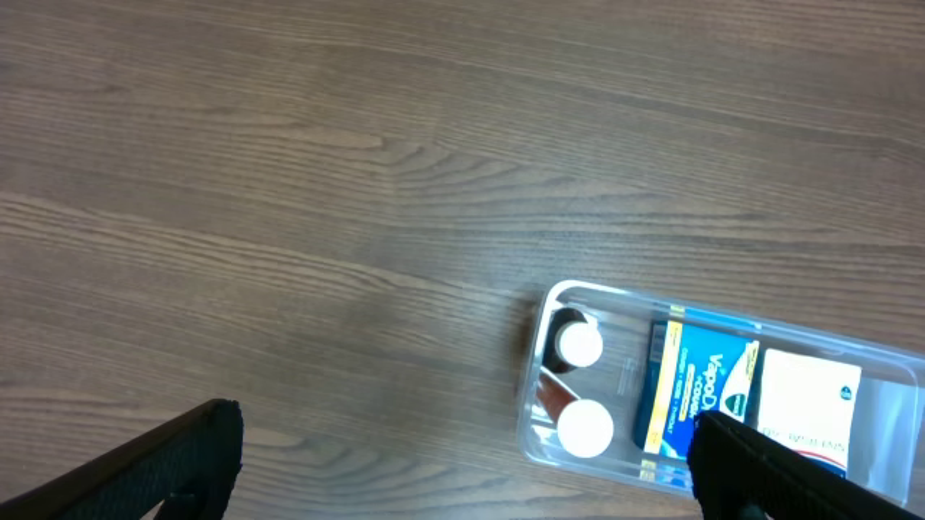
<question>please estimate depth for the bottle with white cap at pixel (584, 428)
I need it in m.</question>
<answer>about 0.286 metres</answer>
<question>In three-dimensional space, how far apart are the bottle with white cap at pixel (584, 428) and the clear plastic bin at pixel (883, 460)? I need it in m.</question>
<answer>about 0.287 metres</answer>
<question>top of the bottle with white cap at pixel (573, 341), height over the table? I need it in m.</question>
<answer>about 0.116 metres</answer>
